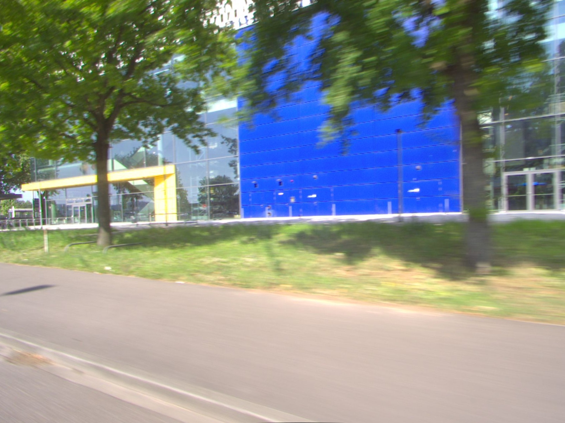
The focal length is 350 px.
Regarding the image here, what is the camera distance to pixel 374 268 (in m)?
7.38

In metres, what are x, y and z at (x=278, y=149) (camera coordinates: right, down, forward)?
(-0.25, -4.67, 27.39)

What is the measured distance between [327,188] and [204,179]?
1189 cm

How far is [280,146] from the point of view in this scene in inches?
1074

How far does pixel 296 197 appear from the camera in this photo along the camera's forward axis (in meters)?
26.7

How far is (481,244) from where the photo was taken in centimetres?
639

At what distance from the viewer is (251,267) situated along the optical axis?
8.13 metres

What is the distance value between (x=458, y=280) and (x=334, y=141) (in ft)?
11.0

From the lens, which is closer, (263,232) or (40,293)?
(40,293)

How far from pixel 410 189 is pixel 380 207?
226cm

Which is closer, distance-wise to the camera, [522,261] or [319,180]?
[522,261]

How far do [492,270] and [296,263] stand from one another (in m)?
3.97

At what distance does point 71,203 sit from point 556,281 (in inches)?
1893

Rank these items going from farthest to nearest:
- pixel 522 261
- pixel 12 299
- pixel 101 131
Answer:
pixel 101 131
pixel 522 261
pixel 12 299

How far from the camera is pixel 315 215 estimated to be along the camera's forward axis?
2587cm

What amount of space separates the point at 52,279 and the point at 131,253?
10.8 ft

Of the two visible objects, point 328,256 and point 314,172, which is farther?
point 314,172

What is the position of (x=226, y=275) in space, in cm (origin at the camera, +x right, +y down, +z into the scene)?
(-106, 119, 672)

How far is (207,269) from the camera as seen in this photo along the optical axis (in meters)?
7.97

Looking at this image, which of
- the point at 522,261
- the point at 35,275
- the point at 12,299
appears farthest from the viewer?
the point at 35,275

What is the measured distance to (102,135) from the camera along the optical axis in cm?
1252

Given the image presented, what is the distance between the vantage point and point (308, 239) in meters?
11.7

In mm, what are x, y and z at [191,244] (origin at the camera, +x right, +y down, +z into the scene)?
(-3338, 1173, 12996)
